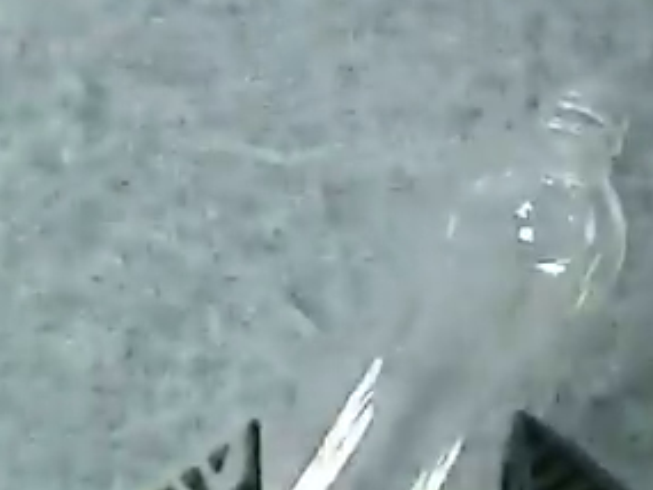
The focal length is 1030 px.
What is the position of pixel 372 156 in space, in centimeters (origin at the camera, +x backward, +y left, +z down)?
(-27.2, -1.2, -2.3)

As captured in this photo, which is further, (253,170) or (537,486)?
(253,170)

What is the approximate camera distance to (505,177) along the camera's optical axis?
26.6 centimetres

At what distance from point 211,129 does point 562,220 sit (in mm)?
95

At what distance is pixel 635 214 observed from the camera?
260mm

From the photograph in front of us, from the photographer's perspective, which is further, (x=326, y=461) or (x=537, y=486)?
(x=326, y=461)

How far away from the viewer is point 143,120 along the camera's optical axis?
28.1 cm

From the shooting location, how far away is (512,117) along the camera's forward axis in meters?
0.27

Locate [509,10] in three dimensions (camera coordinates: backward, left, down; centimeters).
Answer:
(-28.8, -5.0, -6.4)

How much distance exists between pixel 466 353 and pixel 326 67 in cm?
8.8

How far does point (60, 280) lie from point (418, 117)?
10.1 cm

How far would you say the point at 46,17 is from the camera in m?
0.30

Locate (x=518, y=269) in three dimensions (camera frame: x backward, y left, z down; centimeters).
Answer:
(-25.7, -4.8, 0.6)

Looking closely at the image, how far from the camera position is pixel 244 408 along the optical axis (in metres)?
0.25

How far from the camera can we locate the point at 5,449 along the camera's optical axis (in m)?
0.25

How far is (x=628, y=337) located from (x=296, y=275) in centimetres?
8.4

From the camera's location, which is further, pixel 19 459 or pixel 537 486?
pixel 19 459

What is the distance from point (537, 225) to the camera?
26.0 cm

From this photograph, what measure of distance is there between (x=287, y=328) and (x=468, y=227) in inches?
2.07

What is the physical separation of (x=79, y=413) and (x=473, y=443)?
96 mm

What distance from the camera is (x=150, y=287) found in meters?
0.26
